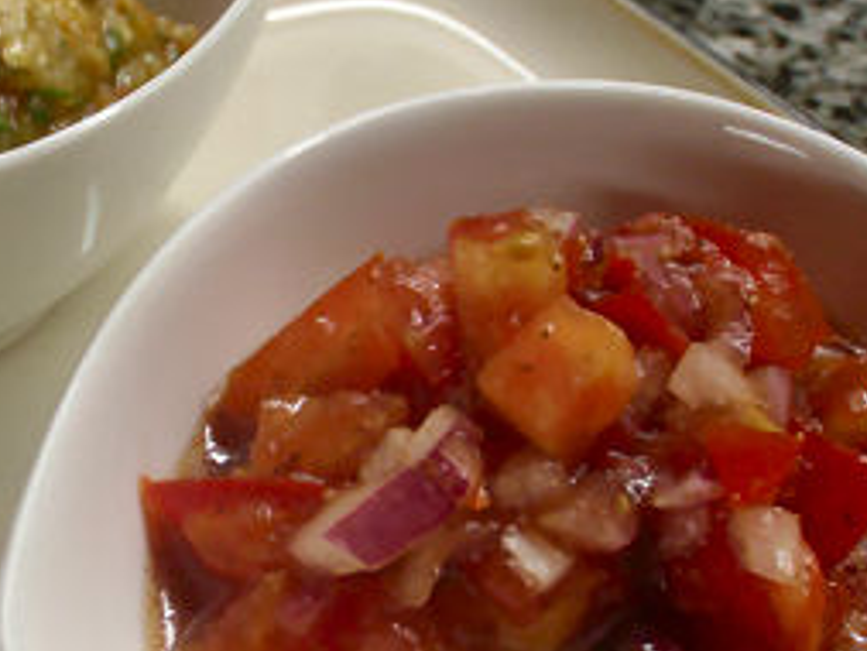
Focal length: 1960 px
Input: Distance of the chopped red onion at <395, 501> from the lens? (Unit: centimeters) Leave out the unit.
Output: 21.5
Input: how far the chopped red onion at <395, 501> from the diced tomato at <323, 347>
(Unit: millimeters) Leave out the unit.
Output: 29
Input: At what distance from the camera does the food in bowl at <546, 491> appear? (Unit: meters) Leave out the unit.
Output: 0.219
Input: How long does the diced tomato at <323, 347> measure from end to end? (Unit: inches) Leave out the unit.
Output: 1.1
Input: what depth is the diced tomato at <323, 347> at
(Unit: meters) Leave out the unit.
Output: 0.237
